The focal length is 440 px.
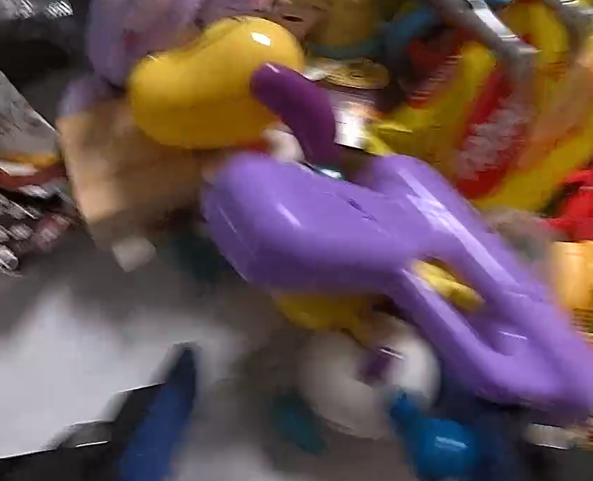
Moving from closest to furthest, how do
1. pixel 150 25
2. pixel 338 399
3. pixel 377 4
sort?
1. pixel 150 25
2. pixel 338 399
3. pixel 377 4

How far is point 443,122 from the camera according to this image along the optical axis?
124 mm

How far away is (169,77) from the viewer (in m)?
0.093

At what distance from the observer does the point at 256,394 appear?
0.128 meters

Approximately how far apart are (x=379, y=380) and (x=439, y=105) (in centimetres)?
8.3

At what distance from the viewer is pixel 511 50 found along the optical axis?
0.104m

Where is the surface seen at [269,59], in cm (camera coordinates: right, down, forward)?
(-0.6, -4.0, 9.1)

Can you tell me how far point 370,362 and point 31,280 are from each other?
0.355ft

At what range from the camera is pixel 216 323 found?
5.23 inches

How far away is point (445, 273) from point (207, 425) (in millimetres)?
83

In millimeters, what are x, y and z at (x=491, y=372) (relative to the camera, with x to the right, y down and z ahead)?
(39, 26, 78)

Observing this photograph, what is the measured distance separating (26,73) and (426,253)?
0.425ft

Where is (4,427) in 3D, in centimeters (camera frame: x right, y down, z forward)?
(-9.2, 5.8, 10.5)

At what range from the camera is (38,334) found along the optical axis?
0.118m

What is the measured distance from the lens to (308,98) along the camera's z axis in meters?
0.092

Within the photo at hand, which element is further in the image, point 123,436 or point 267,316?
point 267,316

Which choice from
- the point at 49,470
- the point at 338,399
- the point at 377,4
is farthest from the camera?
the point at 377,4

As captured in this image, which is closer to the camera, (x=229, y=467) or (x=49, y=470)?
(x=49, y=470)

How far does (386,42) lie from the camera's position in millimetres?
143

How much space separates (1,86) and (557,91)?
0.178 metres

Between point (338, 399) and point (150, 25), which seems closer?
point (150, 25)

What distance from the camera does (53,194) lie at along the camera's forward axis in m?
0.118
